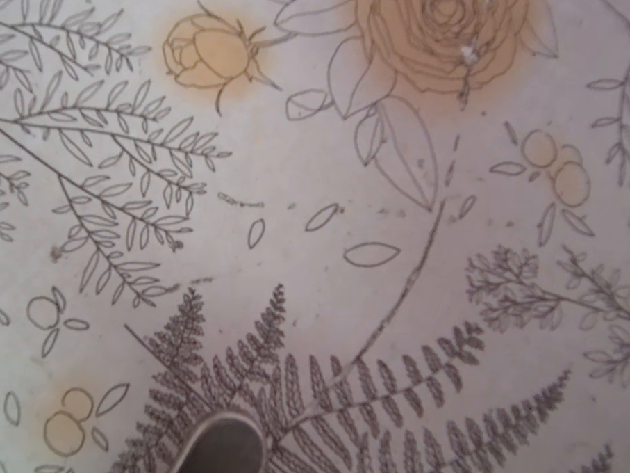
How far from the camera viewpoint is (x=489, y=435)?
116 mm

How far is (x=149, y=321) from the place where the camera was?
9.6 cm

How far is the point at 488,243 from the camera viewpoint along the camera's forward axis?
121 millimetres

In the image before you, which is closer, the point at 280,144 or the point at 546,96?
the point at 280,144

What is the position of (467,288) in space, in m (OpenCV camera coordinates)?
(0.032, 0.011, 0.118)

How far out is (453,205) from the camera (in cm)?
11.9

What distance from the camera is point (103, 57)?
0.321 ft

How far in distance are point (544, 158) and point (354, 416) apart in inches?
2.80

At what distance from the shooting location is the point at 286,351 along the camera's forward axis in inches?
4.10

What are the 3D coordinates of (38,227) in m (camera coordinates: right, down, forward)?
(-0.059, -0.002, 0.090)

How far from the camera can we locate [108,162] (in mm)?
96

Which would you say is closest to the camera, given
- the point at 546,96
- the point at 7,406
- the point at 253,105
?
the point at 7,406

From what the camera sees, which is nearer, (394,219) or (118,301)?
(118,301)

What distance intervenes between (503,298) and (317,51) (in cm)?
6.7

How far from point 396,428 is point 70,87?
0.101m

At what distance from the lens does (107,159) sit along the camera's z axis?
0.096 meters

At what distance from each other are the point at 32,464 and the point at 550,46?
5.81 inches

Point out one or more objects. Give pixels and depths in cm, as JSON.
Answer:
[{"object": "silver wing nut", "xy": [212, 465], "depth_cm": 8.4}]
